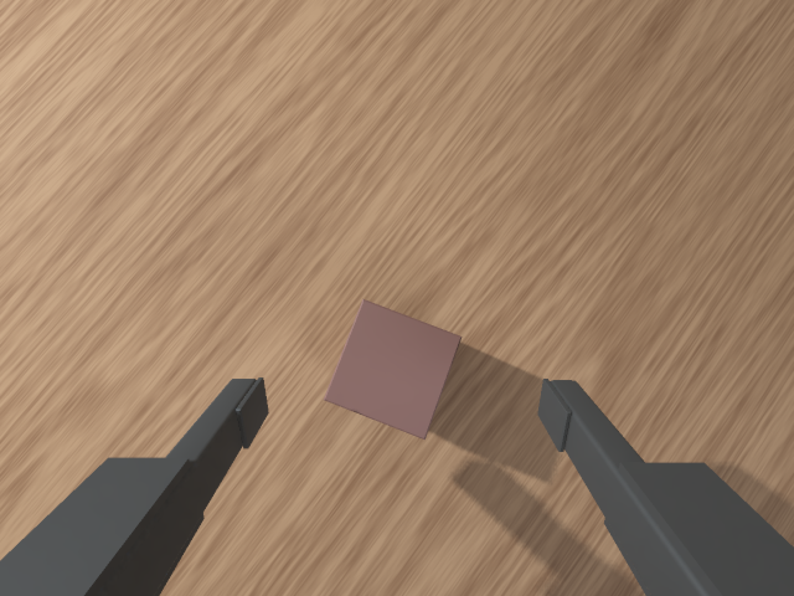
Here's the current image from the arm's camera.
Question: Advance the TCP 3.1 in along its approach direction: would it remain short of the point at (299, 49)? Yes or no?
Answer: yes

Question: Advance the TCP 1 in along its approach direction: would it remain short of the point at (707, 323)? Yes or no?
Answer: yes

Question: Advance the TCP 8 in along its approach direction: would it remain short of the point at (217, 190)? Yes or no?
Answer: no

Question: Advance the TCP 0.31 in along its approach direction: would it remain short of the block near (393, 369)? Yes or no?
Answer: yes

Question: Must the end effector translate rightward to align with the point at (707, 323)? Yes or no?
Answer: yes

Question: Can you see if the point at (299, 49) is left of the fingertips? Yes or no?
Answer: yes

